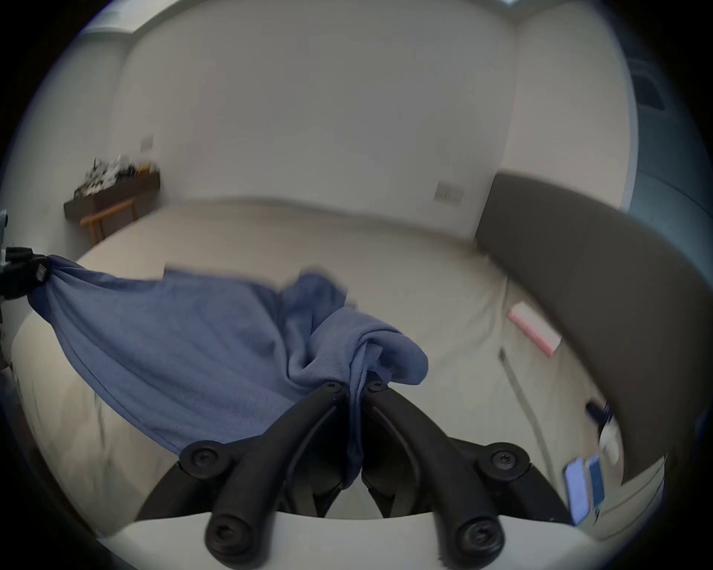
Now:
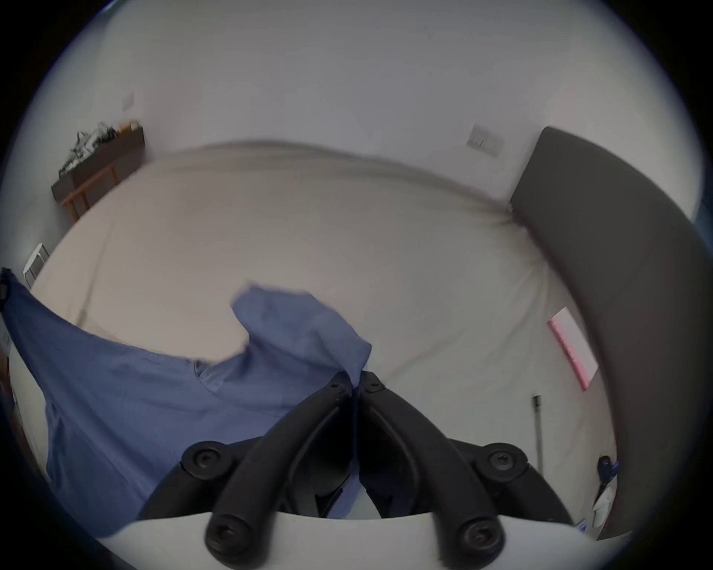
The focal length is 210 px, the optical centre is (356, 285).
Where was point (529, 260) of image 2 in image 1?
[490, 278]
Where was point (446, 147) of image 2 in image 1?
[418, 200]
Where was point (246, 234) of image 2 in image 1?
[283, 267]
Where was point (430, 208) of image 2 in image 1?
[408, 249]
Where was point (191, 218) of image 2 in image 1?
[233, 255]
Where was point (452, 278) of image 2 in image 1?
[426, 291]
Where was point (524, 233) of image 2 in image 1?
[487, 259]
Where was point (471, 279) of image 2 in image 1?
[440, 291]
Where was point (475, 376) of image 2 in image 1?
[449, 343]
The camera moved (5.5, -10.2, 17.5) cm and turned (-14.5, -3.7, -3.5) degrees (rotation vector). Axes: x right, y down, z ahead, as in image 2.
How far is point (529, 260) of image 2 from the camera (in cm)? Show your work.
In image 1: (490, 278)
Lens distortion: too large to triangulate
Depth by eye ≈ 53.3 cm
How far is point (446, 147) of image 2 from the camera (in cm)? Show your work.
In image 1: (418, 200)
Lens distortion: too large to triangulate
Depth by eye ≈ 76.3 cm
